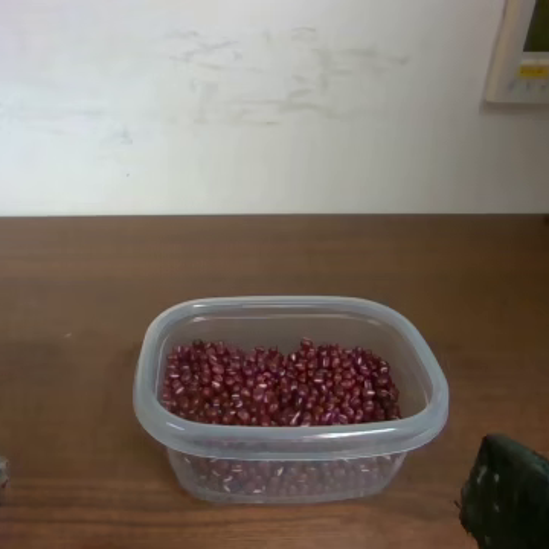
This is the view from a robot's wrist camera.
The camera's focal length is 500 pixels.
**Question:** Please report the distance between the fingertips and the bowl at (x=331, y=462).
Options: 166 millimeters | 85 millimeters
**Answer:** 166 millimeters

